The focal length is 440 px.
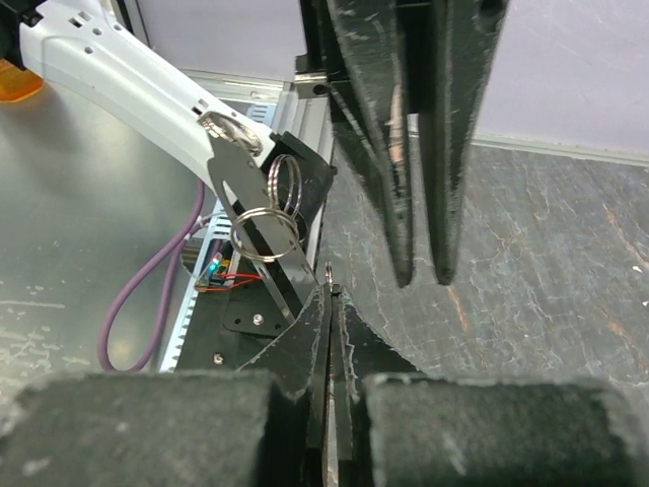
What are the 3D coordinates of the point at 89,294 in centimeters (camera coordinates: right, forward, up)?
(-24.0, 45.4, -5.3)

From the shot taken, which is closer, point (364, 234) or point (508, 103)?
point (364, 234)

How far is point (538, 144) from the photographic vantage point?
2.115ft

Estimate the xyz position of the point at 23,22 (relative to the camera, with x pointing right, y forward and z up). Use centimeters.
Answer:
(-21.1, 31.2, 15.5)

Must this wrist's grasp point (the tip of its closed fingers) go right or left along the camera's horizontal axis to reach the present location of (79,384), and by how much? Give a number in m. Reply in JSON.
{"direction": "left", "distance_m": 0.021}

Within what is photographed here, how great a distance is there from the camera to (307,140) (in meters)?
0.606

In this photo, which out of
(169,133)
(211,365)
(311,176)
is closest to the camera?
(169,133)

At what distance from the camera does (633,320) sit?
470mm

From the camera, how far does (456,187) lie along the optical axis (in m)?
0.135

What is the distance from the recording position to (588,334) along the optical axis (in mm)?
458

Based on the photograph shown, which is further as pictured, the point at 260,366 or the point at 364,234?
the point at 364,234

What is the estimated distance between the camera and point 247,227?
38.1cm

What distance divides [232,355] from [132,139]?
0.338 metres

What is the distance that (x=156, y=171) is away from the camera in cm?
55.6

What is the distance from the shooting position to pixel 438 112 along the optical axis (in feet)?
0.429

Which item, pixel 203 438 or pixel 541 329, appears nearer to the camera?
pixel 203 438

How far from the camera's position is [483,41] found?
123 millimetres

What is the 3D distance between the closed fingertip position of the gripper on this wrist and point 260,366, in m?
0.070

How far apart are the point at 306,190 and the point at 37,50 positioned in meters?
0.224

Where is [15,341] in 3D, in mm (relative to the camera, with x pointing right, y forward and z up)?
(-294, 422, -93)

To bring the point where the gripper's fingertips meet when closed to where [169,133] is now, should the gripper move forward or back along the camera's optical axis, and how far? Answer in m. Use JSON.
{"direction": "forward", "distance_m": 0.199}

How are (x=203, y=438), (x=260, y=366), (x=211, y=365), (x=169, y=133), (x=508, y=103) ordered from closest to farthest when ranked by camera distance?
1. (x=203, y=438)
2. (x=260, y=366)
3. (x=169, y=133)
4. (x=211, y=365)
5. (x=508, y=103)

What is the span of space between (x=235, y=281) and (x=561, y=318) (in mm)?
353

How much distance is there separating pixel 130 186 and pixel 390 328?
0.355m

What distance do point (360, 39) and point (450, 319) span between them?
385 mm

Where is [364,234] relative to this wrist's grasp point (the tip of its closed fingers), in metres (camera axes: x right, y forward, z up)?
(0.045, 0.369, 0.027)

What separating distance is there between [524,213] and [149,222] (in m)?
0.459
